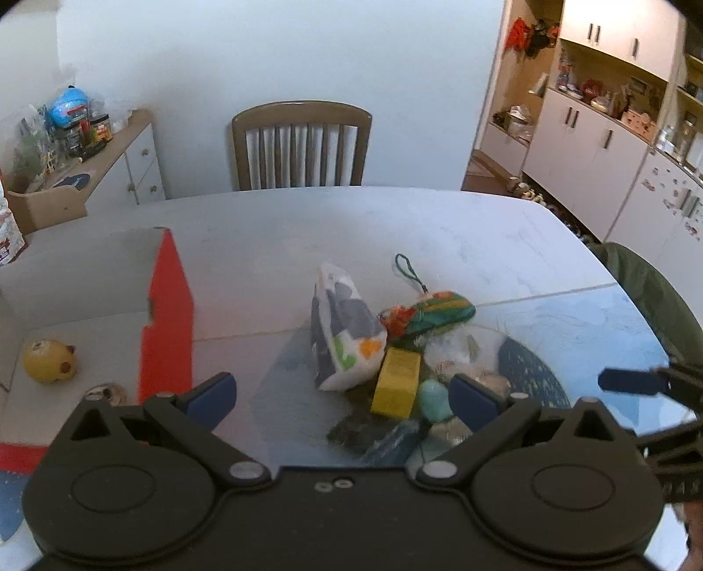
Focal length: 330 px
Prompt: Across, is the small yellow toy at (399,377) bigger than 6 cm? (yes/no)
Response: no

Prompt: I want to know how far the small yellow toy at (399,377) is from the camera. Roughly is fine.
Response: 0.25 m

